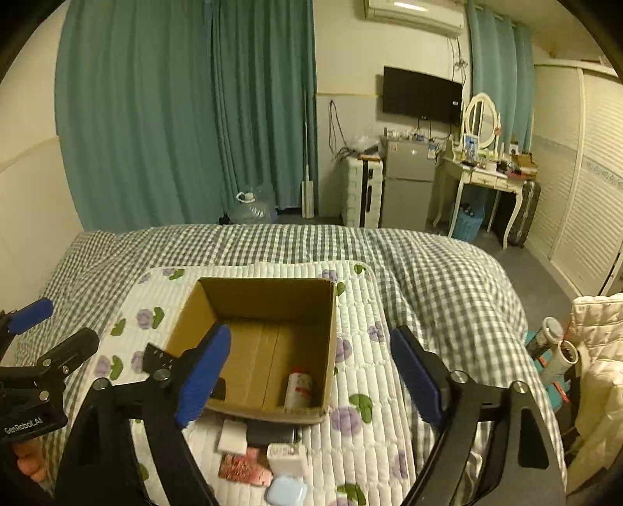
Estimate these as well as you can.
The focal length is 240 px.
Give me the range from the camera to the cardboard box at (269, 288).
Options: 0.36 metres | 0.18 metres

0.36 metres

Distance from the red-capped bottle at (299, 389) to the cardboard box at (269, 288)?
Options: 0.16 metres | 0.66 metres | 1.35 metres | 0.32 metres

0.16 metres

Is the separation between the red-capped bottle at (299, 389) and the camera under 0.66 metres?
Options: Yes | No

Yes

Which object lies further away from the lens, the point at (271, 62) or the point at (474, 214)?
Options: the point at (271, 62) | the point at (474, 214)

the point at (474, 214)

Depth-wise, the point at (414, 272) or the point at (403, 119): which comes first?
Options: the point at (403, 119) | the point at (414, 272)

the point at (414, 272)

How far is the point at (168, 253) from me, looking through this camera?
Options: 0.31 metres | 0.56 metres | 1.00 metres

0.56 metres

